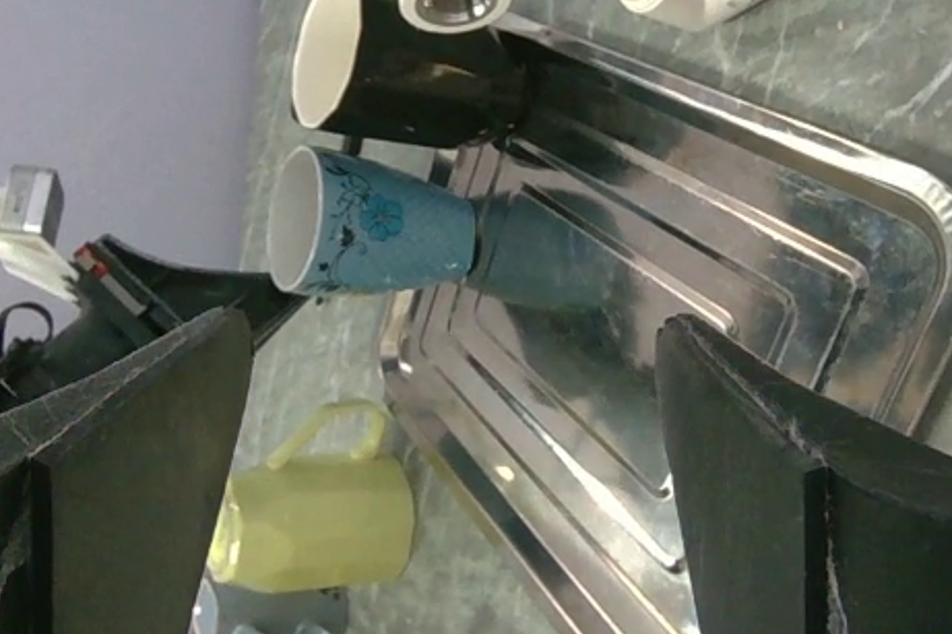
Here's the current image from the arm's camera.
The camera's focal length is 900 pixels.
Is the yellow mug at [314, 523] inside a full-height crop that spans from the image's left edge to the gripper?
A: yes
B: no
A
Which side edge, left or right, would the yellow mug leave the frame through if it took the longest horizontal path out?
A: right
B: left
A
